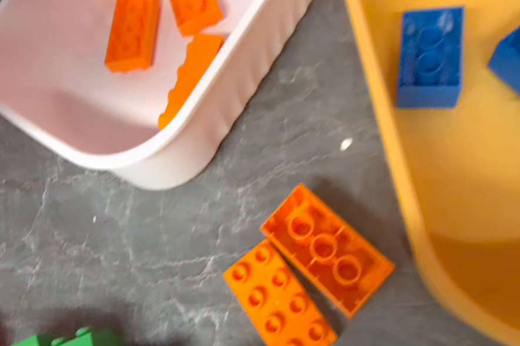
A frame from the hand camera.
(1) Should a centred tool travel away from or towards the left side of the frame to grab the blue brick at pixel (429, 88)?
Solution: away from
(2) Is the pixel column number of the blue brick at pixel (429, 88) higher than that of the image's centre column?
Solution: yes
